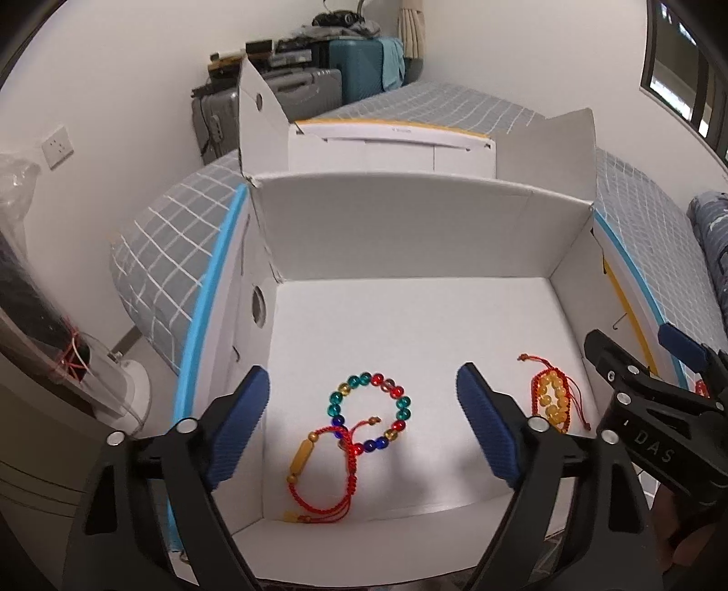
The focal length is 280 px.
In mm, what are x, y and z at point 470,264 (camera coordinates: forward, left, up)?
(277, -114, 35)

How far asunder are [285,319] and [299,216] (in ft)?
0.316

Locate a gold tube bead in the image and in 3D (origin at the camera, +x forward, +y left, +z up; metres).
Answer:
(302, 458), at (0.180, 0.044, -0.118)

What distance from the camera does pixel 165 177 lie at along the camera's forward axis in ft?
2.166

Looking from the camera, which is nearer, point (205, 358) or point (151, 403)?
point (205, 358)

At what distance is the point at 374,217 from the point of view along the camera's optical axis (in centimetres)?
22.3

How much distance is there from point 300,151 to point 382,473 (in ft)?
1.386

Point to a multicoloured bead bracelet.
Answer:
[369,412]

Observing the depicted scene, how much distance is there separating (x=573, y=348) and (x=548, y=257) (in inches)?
4.31

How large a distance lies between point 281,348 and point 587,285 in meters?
0.320

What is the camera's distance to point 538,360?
234 millimetres

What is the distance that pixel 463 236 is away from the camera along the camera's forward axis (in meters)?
0.245

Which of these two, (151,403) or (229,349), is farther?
(151,403)

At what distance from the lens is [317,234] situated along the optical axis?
0.233 m

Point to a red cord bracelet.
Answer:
(553, 401)

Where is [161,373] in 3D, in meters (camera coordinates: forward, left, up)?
(0.756, 0.686, -0.257)

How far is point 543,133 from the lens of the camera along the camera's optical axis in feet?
0.888

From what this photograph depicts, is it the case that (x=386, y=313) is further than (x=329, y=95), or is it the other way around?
(x=329, y=95)

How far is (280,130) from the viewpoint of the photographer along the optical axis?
1.005ft

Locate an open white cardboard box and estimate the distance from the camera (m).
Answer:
(408, 237), 0.244 m

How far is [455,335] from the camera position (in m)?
0.251
